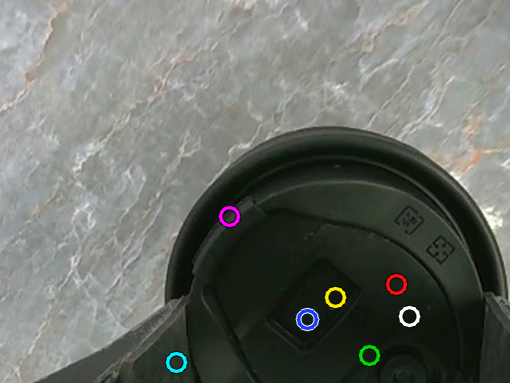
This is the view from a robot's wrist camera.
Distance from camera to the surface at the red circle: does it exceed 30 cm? no
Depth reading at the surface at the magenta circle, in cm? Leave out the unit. 14.0
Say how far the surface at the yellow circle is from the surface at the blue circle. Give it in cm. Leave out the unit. 0.9
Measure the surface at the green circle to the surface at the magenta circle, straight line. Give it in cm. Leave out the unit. 4.7
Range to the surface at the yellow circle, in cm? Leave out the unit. 13.9
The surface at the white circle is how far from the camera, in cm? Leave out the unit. 13.7
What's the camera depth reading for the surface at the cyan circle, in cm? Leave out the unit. 12.7
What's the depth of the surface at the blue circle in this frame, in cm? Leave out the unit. 14.0
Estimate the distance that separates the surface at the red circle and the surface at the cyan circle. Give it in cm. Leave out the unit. 5.2
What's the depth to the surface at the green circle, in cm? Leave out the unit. 14.0
